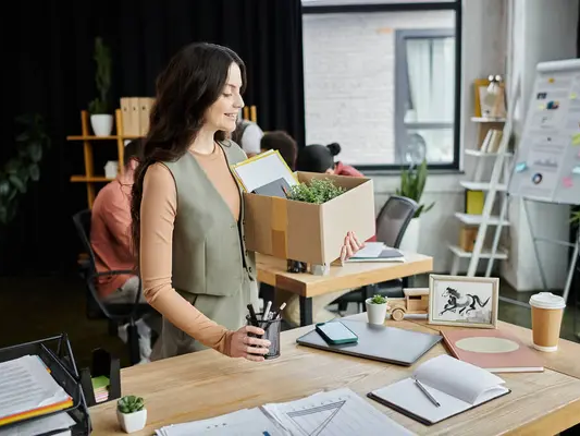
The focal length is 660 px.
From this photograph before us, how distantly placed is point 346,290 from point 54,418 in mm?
1864

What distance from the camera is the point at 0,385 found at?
114cm

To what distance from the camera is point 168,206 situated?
156cm

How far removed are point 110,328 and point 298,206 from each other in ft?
7.07

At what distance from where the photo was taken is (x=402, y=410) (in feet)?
4.20

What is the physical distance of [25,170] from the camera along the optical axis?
5.24 metres

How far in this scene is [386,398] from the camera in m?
1.33

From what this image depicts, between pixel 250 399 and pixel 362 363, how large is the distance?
0.30 metres

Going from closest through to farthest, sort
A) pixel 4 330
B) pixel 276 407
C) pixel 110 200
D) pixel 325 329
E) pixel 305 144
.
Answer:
pixel 276 407 → pixel 325 329 → pixel 110 200 → pixel 4 330 → pixel 305 144

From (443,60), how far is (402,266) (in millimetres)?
3309

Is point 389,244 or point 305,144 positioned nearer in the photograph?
point 389,244

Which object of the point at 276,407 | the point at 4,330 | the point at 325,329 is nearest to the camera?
the point at 276,407

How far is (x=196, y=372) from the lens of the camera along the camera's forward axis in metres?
1.51

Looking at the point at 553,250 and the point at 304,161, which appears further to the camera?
the point at 553,250

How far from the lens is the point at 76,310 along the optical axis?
477 centimetres

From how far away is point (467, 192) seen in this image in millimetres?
5360

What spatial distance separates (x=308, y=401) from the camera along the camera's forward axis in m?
1.33

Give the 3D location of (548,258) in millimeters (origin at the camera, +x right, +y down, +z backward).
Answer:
(1874, 295, -4818)

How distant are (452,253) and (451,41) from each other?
5.83 ft

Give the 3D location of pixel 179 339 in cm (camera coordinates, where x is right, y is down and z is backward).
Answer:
(-30, 33, -180)

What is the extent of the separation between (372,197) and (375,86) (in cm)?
413

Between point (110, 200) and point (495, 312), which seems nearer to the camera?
point (495, 312)

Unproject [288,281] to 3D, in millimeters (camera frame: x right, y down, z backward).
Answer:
(-4, 254, -2635)
